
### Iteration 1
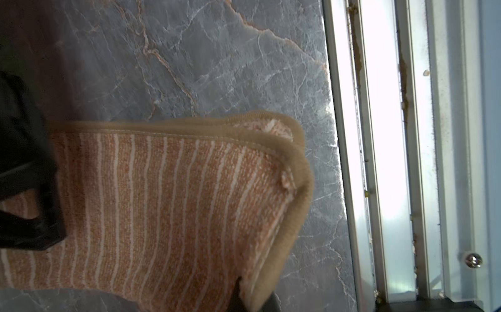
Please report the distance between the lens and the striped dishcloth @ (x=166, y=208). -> around 0.143m
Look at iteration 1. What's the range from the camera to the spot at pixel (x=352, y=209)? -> around 0.152m
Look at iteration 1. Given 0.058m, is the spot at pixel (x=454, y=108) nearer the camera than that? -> nope

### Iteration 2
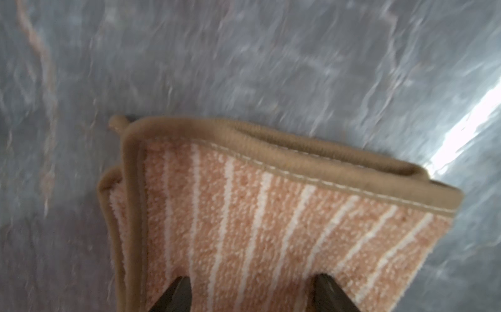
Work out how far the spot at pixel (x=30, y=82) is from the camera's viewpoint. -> around 0.120m
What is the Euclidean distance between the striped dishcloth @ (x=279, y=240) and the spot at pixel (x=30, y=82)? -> around 0.155m
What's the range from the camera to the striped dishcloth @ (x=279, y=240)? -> around 0.090m
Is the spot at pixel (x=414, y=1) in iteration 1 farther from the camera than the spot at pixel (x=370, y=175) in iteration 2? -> yep
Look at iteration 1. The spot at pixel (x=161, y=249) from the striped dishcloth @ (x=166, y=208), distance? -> around 0.030m
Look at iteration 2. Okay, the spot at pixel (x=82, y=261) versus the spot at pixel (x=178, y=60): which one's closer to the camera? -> the spot at pixel (x=178, y=60)
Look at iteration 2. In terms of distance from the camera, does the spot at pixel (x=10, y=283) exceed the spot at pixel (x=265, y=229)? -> yep
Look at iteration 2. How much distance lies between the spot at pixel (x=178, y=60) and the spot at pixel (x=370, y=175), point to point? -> around 0.092m
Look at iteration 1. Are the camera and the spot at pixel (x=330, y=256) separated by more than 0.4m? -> nope
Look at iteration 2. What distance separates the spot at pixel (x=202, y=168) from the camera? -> around 0.092m
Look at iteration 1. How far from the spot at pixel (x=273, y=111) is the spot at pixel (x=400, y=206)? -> around 0.112m
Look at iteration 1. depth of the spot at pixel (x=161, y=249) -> around 0.147m
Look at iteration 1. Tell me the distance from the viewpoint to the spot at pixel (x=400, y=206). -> around 0.149m
